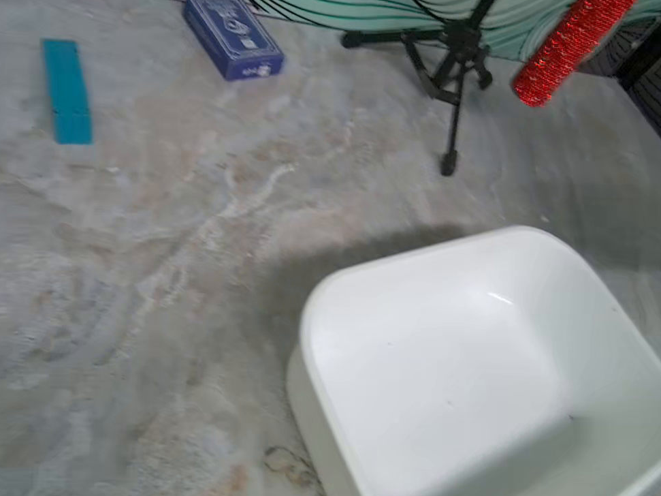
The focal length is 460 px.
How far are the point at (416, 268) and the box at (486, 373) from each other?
Looks like 95 millimeters.
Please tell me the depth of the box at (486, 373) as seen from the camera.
Estimated at 343 millimeters.
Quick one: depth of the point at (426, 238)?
It's roughly 405 millimeters from the lens.
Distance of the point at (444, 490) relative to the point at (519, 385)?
roughly 108 millimeters
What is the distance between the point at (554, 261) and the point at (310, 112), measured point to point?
Approximately 242 millimeters.
